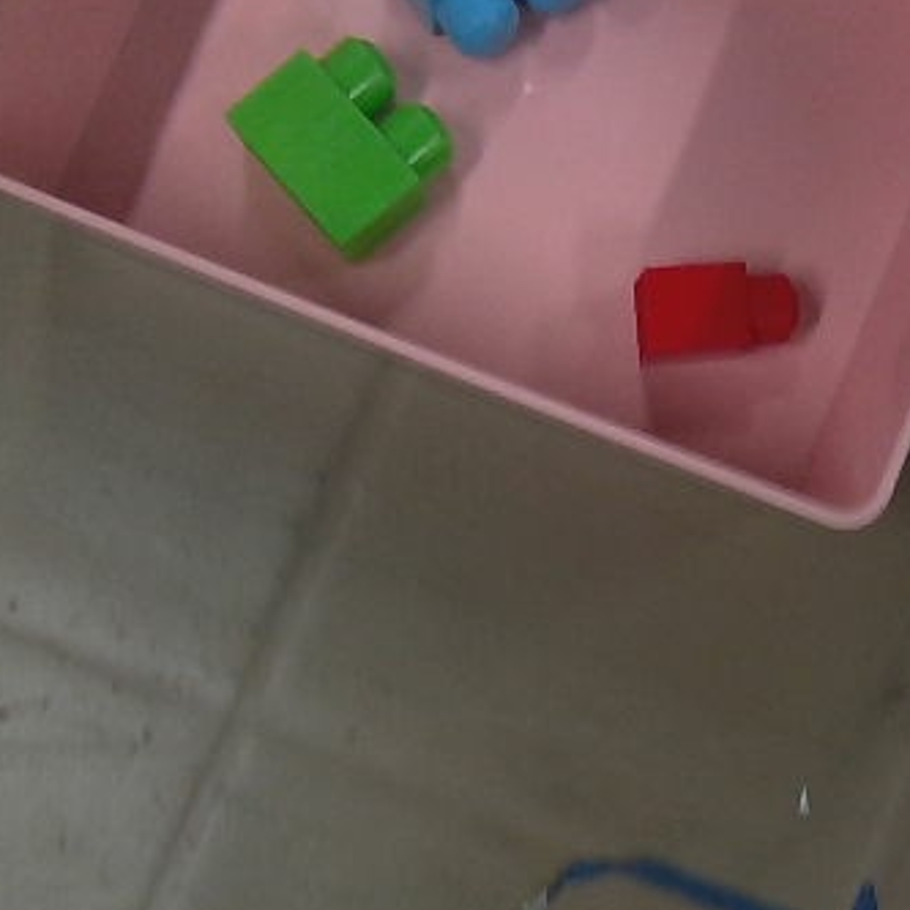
[INFO] the green brick seen at (353, 154) depth (from camera): 45.0 centimeters.
[INFO] the green brick seen at (353, 154) aperture needed: 6.7 centimeters.
